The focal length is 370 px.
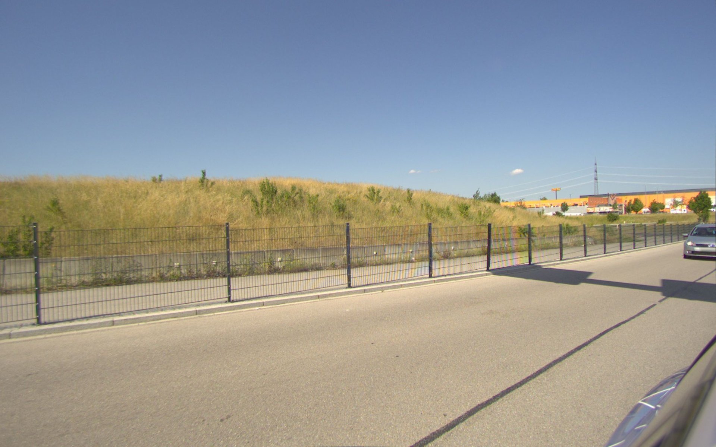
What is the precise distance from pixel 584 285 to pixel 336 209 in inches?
577

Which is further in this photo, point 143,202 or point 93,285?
point 143,202

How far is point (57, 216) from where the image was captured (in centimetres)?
1353

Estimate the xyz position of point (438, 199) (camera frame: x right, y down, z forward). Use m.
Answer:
(7.54, -1.70, 32.83)

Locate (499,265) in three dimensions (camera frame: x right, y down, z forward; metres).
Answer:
(5.02, 1.53, 12.68)

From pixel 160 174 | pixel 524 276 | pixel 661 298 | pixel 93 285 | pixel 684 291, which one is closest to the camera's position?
pixel 661 298

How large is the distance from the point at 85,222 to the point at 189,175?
37.0 feet

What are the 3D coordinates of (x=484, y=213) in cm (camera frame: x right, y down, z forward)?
(1026, -42, 2891)

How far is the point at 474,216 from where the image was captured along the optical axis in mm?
30735

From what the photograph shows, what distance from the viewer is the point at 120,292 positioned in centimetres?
806

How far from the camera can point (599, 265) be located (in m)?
12.8

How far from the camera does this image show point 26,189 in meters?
16.9

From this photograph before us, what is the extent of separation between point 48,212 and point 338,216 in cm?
1318

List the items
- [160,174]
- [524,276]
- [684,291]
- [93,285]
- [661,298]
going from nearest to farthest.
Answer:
[661,298], [684,291], [93,285], [524,276], [160,174]

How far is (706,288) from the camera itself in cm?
837

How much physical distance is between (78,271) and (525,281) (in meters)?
11.0

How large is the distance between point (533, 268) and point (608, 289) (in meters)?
3.69

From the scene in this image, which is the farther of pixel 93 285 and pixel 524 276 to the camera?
pixel 524 276

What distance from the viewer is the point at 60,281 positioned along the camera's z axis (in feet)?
28.4

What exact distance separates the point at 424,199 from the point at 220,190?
54.1 feet

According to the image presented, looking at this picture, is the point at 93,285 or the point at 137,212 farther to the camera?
the point at 137,212

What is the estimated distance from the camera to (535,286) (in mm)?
8492

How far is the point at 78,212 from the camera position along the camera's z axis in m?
14.3
